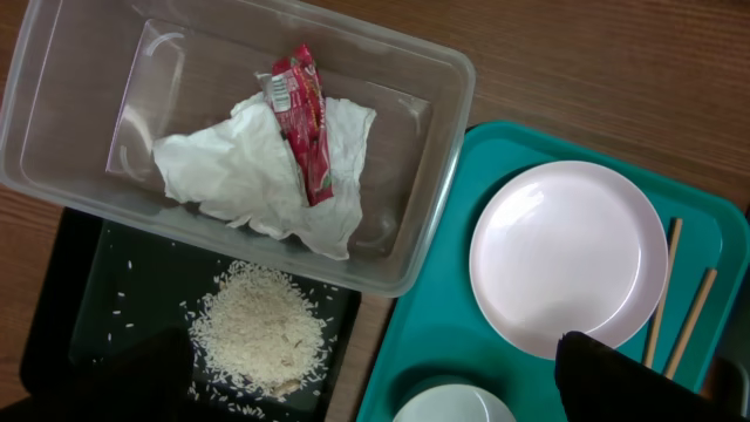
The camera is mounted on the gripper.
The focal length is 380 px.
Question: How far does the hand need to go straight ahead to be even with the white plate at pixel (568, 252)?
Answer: 0.246 metres.

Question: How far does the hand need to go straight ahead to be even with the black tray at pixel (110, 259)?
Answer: 0.237 metres.

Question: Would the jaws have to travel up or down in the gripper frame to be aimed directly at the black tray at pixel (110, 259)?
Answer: Down.

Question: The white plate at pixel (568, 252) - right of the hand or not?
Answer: Yes.

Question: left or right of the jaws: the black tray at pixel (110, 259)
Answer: Left.

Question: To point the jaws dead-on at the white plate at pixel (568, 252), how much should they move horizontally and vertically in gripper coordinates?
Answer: Right by 0.188 metres, down by 0.126 metres.

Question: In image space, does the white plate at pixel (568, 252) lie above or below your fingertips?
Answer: Above.

